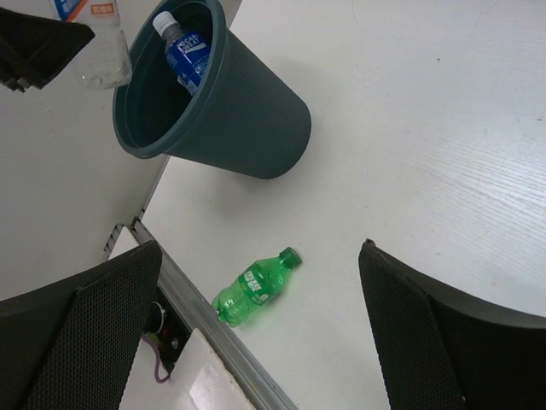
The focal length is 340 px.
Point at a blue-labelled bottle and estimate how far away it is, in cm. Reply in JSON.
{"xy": [186, 50], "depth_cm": 44.9}
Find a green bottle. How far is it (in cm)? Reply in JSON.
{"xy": [262, 281], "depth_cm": 51.3}
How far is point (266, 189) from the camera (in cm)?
61.0
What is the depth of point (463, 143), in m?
0.421
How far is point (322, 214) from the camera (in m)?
0.529
